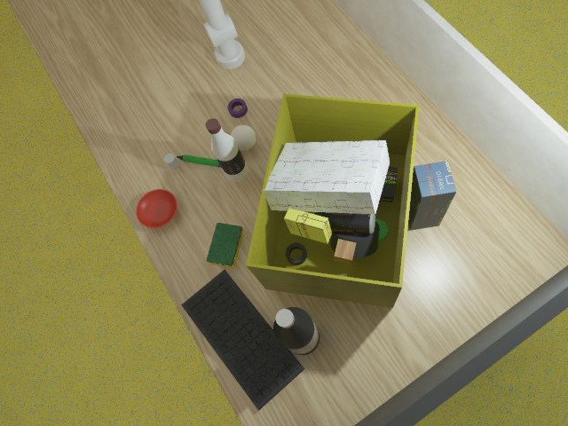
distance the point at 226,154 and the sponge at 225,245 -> 8.6 inches
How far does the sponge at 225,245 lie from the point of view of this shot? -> 44.4 inches
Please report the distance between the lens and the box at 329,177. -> 36.1 inches
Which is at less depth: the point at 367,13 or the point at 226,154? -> the point at 226,154
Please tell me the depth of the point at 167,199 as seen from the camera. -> 48.0 inches
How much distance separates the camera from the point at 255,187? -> 47.4 inches
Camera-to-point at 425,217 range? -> 40.5 inches
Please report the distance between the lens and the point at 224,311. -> 42.5 inches
